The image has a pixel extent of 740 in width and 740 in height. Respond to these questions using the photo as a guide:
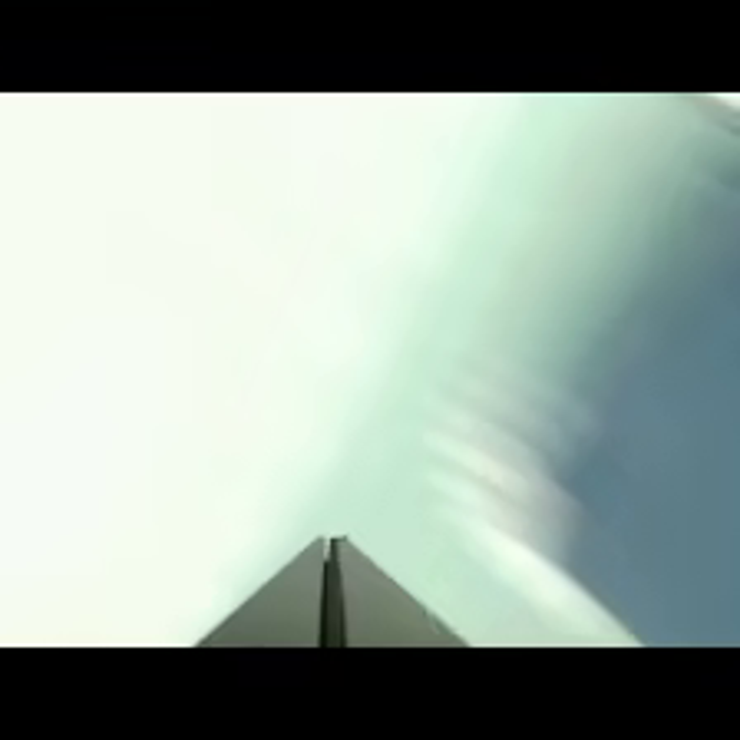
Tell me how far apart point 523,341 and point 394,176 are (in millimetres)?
113

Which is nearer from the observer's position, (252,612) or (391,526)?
(252,612)

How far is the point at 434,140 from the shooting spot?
413 millimetres

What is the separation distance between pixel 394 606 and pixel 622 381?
27.9 cm

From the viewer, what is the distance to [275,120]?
400mm

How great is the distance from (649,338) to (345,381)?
6.28 inches

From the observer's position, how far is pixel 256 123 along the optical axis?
0.40 m

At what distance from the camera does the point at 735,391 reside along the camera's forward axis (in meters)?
0.36

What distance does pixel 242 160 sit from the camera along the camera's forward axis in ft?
1.32

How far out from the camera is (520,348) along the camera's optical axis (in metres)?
0.41

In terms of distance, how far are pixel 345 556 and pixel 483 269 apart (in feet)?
0.89

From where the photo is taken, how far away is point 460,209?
1.360 feet

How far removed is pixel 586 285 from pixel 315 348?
14.7 centimetres

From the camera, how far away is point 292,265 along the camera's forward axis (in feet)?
1.36

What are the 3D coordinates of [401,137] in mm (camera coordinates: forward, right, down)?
(406, 43, -147)

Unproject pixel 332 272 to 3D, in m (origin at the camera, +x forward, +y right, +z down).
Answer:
(0.416, 0.006, -0.076)

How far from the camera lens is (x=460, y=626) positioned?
44.1cm

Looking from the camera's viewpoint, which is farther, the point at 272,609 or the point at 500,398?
the point at 500,398

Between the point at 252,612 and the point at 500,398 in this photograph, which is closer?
the point at 252,612

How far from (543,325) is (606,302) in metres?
0.03

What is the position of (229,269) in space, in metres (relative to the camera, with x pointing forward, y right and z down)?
(0.411, -0.050, -0.077)
